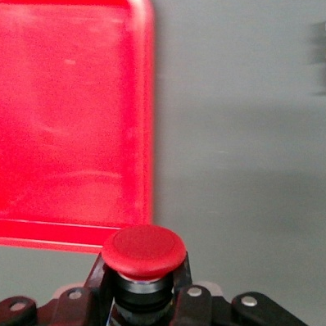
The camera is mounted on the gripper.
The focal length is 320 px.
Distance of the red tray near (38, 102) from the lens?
Roughly 386 mm from the viewpoint.
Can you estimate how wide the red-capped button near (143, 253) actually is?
38 mm wide.
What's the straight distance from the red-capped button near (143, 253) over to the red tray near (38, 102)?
Straight line: 310 mm.
